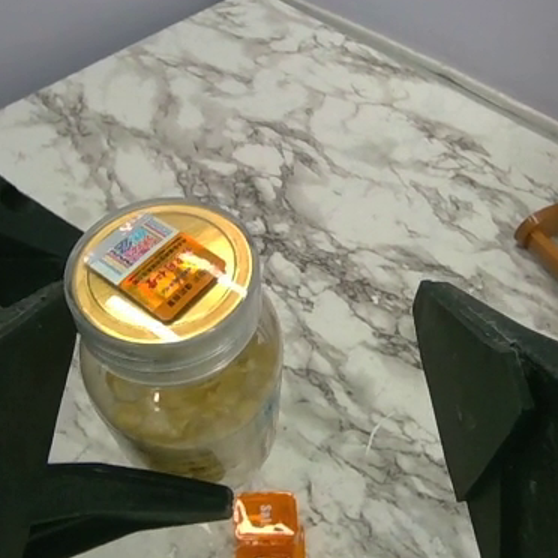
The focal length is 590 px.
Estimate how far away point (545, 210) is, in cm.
52.2
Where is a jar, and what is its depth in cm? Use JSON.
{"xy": [182, 348], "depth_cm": 10.8}
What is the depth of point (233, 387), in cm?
13.3
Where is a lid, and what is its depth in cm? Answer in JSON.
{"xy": [161, 278], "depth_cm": 11.6}
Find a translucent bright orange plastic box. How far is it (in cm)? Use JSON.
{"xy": [272, 551], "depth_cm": 36.0}
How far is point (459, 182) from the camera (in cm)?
59.9
